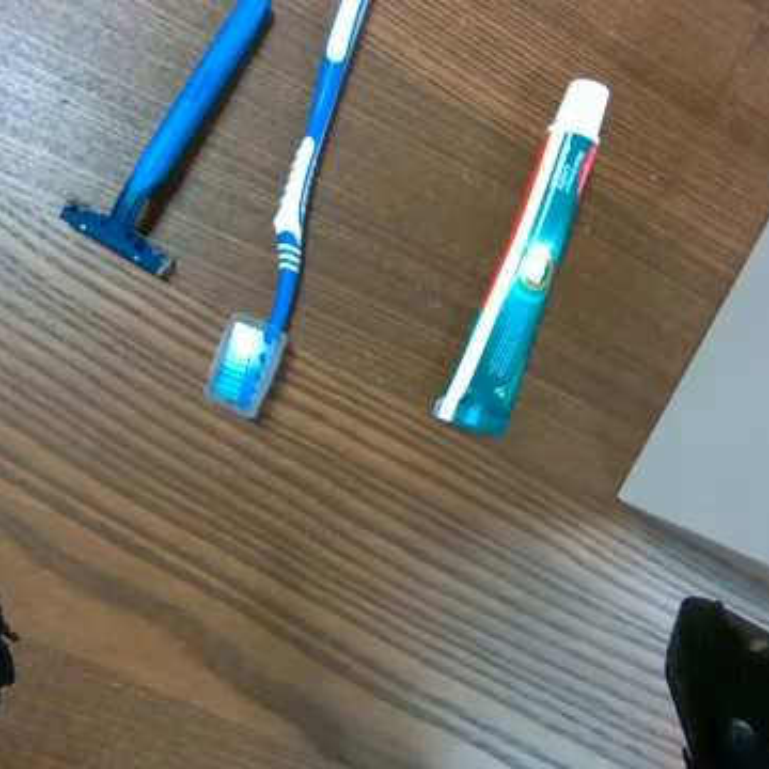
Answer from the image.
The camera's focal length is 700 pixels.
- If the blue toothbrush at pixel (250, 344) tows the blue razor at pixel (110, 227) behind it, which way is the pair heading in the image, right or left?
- Right.
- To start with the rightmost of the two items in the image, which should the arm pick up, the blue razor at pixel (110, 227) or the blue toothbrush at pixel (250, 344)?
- The blue toothbrush.
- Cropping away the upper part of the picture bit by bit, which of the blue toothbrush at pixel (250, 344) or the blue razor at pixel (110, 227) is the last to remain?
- The blue toothbrush.
